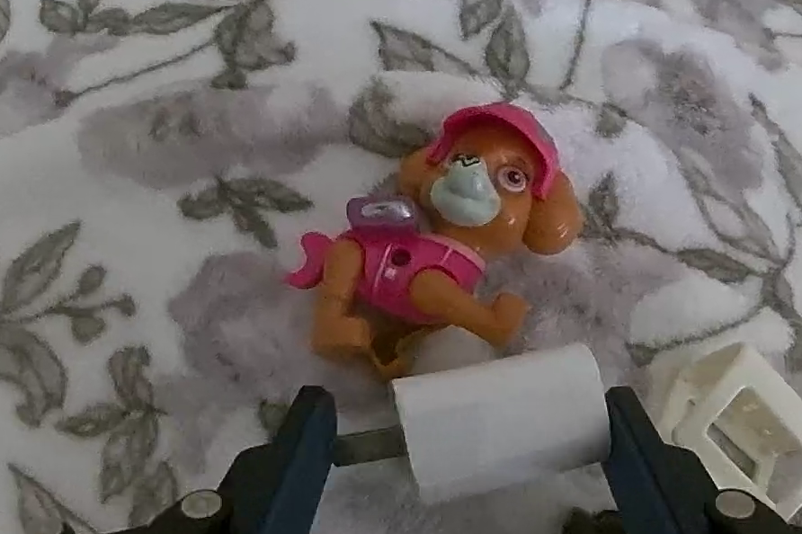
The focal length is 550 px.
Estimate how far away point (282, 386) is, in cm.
13.6
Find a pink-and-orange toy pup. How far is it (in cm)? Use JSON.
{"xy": [486, 189], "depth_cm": 12.9}
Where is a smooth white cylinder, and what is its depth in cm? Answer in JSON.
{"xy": [511, 420], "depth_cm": 10.8}
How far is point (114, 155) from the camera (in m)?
0.135
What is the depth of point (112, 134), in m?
0.132
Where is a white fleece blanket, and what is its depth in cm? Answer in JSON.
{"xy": [111, 35], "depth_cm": 15.8}
